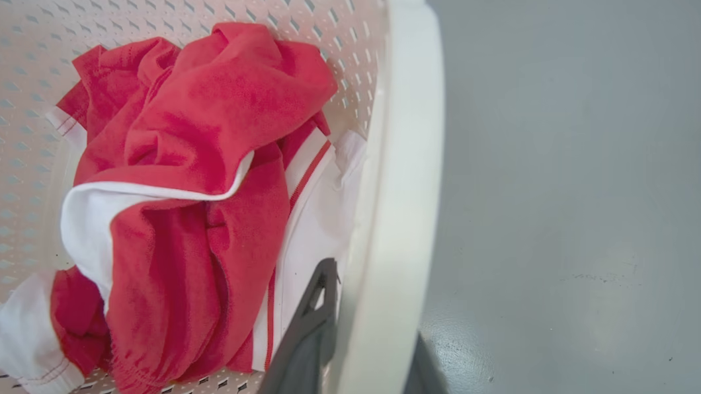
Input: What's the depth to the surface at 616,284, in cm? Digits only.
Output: 32.3
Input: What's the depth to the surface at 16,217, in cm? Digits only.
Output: 20.3
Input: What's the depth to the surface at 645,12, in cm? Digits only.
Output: 33.1
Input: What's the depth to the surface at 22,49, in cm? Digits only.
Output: 18.3
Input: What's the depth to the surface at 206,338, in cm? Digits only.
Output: 14.5
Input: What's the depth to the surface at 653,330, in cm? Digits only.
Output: 31.4
